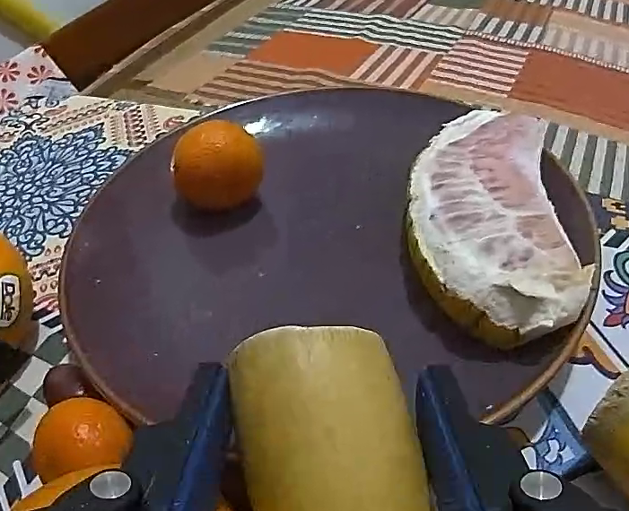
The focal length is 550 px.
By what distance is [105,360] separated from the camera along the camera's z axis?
0.161 m

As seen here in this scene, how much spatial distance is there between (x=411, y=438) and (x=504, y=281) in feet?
0.219

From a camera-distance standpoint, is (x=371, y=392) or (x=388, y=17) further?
(x=388, y=17)

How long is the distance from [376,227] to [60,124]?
0.240 metres

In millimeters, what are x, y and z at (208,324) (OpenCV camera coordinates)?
(-36, 24, 185)

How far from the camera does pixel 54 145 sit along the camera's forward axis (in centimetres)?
31.3

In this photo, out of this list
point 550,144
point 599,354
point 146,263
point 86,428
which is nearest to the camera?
point 86,428

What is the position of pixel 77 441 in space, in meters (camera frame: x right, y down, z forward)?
(-0.062, 0.049, 0.131)

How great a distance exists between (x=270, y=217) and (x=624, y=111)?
0.587 m

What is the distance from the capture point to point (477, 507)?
73 mm

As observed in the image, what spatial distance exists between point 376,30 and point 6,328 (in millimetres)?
781

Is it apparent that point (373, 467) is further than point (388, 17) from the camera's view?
No

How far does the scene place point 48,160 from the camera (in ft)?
0.990

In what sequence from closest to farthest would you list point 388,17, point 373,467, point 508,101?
point 373,467, point 508,101, point 388,17

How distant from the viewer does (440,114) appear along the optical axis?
0.248 m

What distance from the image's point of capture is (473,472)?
81mm

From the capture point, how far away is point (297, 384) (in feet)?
0.342

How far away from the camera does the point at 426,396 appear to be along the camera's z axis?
105 millimetres

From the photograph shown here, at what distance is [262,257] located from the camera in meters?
0.209

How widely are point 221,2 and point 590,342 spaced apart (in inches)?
38.79

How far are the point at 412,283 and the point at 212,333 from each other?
0.070m

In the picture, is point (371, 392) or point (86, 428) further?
point (86, 428)

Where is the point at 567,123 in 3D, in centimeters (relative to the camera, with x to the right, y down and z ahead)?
(30.0, -15.6, 59.8)
